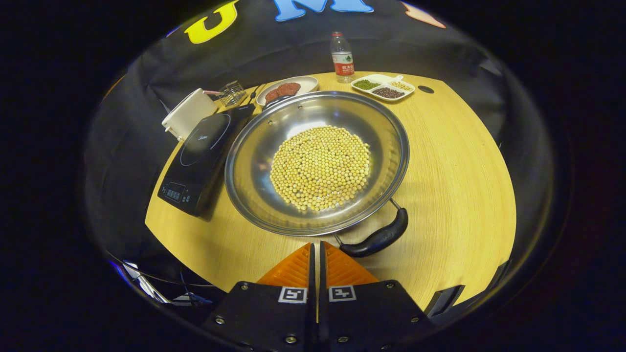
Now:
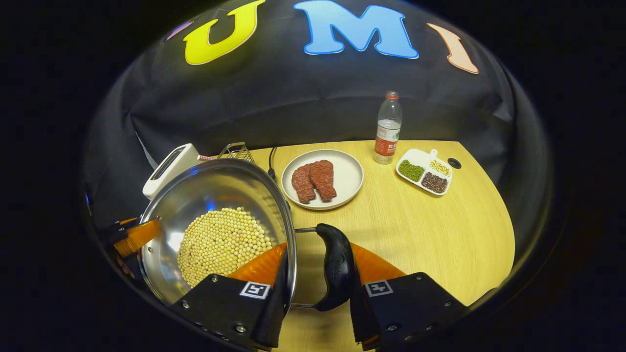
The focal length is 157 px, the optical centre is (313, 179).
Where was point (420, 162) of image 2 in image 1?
[381, 81]
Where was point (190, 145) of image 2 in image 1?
[198, 89]
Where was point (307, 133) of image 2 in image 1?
[288, 70]
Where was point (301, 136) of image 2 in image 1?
[285, 74]
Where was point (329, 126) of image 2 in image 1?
[305, 63]
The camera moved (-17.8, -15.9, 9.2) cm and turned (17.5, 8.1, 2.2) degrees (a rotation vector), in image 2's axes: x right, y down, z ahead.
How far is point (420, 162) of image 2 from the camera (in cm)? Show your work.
Match in image 1: (381, 81)
Lens distortion: too large to triangulate
Estimated depth ≈ 37.6 cm
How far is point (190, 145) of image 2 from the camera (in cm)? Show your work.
Match in image 1: (198, 89)
Lens distortion: too large to triangulate
Estimated depth ≈ 32.6 cm
